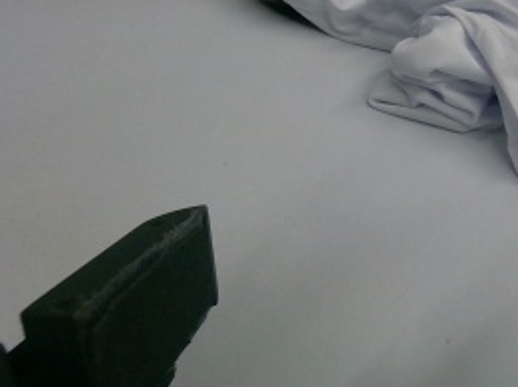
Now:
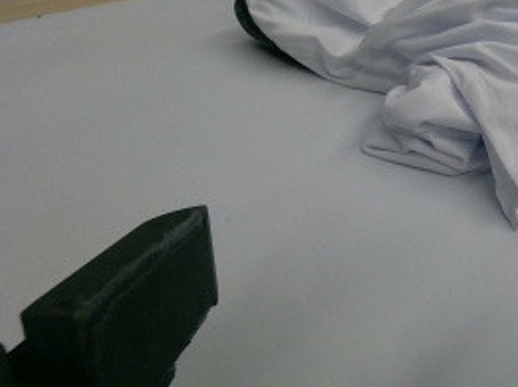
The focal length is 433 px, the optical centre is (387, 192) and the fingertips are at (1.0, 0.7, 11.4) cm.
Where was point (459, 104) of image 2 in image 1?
[472, 54]
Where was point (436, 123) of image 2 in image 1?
[447, 72]
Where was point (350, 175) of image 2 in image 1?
[355, 128]
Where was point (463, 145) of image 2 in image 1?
[474, 101]
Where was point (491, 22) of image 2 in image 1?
out of view
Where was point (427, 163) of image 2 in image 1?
[437, 118]
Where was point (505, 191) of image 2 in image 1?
[517, 146]
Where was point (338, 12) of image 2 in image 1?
out of view
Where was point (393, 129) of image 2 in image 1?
[402, 81]
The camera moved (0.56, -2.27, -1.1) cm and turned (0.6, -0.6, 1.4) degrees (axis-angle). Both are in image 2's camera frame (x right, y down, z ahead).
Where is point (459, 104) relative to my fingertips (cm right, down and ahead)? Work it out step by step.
Same point in image 1: (472, 54)
Lens distortion: small
Without the rotation = (472, 54) rotated by (-0.6, 0.6, -1.4) degrees = (473, 57)
Disparity in y = 57 - 104 = -47 px
Pixels from centre = 57 - 192 = -135 px
Depth = (focal length * move down - pixels from centre * move ahead) / disparity = (433 * (-2.27) - (-135) * (-1.1)) / (-47) = (-982.91 - 148.5) / (-47) = -1131.41 / (-47) = 24.1 cm
Right of the camera = (x - centre x) * depth / focal length = (459 - 387) * 24.1 / 433 = 4.0 cm
Down from the camera = (y - centre y) * depth / focal length = (104 - 192) * 24.1 / 433 = -4.9 cm
From the fingertips = (right, down, depth) - fingertips = (4.0, -4.9, 24.1) - (1.0, 0.7, 11.4) = (3.0, -5.6, 12.7) cm
Between the fingers? no
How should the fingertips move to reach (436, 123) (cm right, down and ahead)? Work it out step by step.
Same point in image 1: (447, 72)
Lens distortion: small
Without the rotation = (447, 72) rotated by (-0.6, 0.6, -1.4) degrees = (449, 75)
Disparity in y = 75 - 123 = -48 px
Pixels from centre = 75 - 192 = -117 px
Depth = (focal length * move down - pixels from centre * move ahead) / disparity = (433 * (-2.27) - (-117) * (-1.1)) / (-48) = (-982.91 - 128.7) / (-48) = -1111.61 / (-48) = 23.2 cm
Right of the camera = (x - centre x) * depth / focal length = (436 - 387) * 23.2 / 433 = 2.6 cm
Down from the camera = (y - centre y) * depth / focal length = (123 - 192) * 23.2 / 433 = -3.7 cm
From the fingertips = (right, down, depth) - fingertips = (2.6, -3.7, 23.2) - (1.0, 0.7, 11.4) = (1.6, -4.4, 11.8) cm
Between the fingers? no
